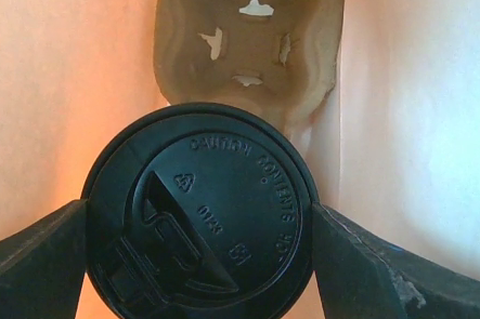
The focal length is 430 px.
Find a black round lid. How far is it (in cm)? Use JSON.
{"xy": [199, 193], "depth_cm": 14.5}
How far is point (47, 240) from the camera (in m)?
0.107
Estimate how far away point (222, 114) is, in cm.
14.6
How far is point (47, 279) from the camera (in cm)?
10.7
